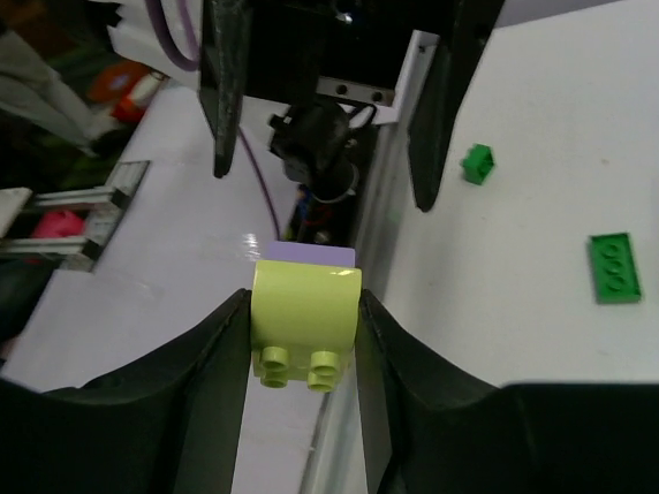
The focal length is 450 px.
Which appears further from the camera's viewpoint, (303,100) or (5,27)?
(5,27)

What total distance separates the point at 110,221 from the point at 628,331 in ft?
2.59

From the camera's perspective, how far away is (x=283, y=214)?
62.6cm

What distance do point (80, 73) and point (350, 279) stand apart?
159.83 inches

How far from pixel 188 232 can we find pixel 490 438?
707 mm

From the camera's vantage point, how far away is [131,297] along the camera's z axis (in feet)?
2.25

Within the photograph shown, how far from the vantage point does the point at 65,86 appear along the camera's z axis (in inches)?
102.77

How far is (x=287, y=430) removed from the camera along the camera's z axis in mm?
457

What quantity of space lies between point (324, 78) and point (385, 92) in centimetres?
3.5

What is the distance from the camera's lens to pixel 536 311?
1.353ft

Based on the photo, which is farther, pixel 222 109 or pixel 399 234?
pixel 399 234

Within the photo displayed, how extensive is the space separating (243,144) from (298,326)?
660 millimetres

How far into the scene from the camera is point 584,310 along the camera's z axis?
1.295 ft

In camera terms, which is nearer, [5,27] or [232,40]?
[232,40]

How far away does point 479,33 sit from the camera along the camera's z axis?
0.647ft

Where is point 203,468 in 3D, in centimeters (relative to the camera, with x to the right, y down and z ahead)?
(-2.3, 4.0, 8.1)

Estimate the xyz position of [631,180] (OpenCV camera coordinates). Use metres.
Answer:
(0.293, -0.065, 0.435)

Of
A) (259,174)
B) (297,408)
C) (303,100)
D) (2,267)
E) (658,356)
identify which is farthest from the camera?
(2,267)

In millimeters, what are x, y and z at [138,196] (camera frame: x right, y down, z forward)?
(-353, -94, 829)

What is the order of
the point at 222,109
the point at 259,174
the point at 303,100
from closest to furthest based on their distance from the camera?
the point at 222,109
the point at 303,100
the point at 259,174

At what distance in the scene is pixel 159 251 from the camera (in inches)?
28.04

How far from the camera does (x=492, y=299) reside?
0.44 metres

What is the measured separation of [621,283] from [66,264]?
84.0 cm
